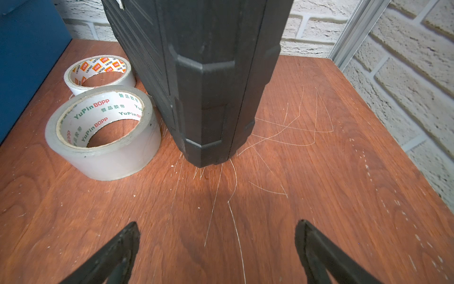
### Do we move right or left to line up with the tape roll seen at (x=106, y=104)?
left

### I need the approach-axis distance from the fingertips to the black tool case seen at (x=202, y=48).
2.4cm

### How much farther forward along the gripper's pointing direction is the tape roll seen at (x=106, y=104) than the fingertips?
12.7cm

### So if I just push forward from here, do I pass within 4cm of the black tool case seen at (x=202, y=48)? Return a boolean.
false

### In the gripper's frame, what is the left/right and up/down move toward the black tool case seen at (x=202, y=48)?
0.9cm to the left, 9.0cm up

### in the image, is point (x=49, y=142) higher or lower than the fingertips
higher

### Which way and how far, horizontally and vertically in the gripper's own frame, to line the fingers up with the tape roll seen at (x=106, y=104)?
14.0cm to the left, 3.7cm up

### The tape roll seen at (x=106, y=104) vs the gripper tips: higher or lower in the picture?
higher

